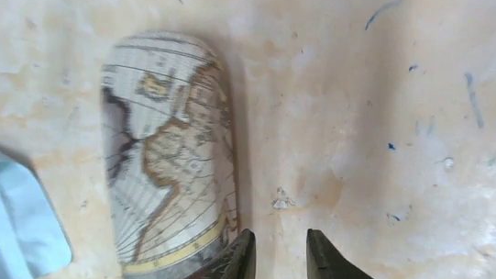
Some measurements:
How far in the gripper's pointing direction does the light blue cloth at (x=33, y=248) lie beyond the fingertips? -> Roughly 51 millimetres.
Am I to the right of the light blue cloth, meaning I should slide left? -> Yes.
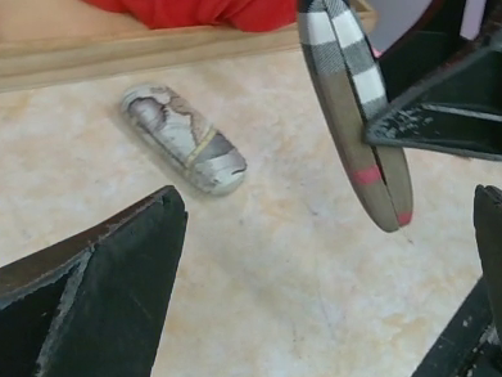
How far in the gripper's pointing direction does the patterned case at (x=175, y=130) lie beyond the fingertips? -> Roughly 246 millimetres.
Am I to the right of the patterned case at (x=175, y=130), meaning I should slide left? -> Yes.
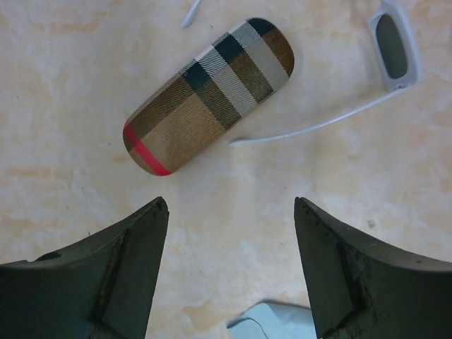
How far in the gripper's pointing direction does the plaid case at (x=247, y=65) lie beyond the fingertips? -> Roughly 114 millimetres.
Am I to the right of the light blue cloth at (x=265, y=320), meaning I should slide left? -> No.
